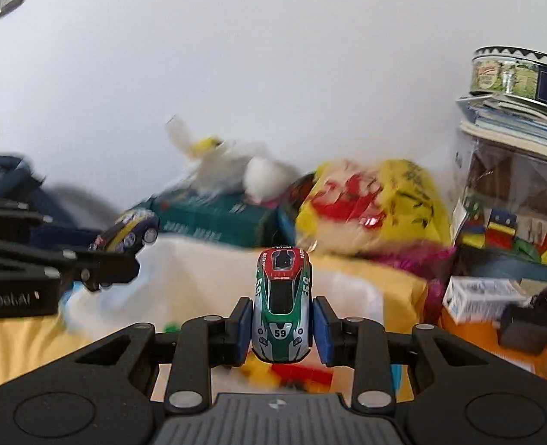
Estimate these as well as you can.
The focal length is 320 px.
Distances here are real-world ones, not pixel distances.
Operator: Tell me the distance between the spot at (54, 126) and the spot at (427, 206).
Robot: 112.9 centimetres
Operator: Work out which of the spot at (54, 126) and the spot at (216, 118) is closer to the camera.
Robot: The spot at (216, 118)
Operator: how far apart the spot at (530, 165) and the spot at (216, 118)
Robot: 64.8 centimetres
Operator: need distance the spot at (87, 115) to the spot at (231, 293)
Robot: 81.1 centimetres
